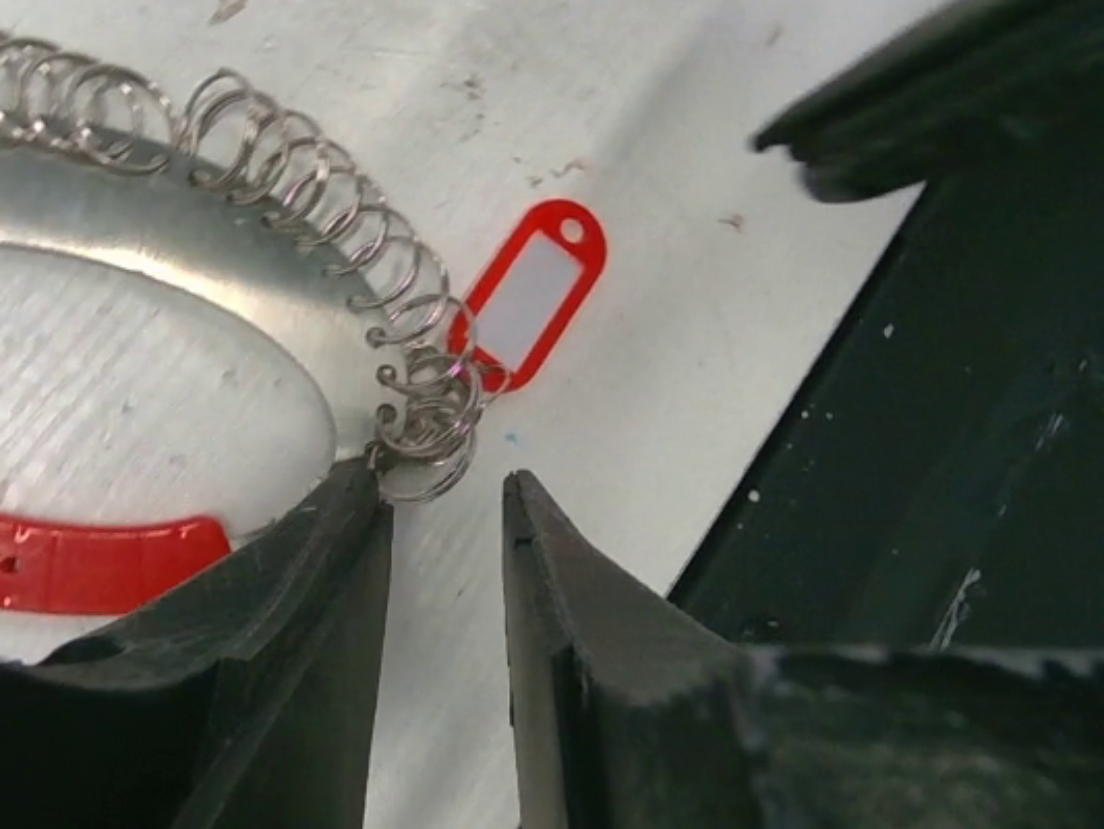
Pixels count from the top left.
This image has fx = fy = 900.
- Determine the length of the red tag located at (537,278).
(1) 1.7 inches
(2) 2.9 inches
- 1
- open gripper how much for the red tag located at (537,278) (inches)?
- 0.9 inches
- Find the depth of the red tag located at (537,278).
(1) 13.6 inches
(2) 8.0 inches
(3) 2.7 inches
(4) 4.7 inches
- 2
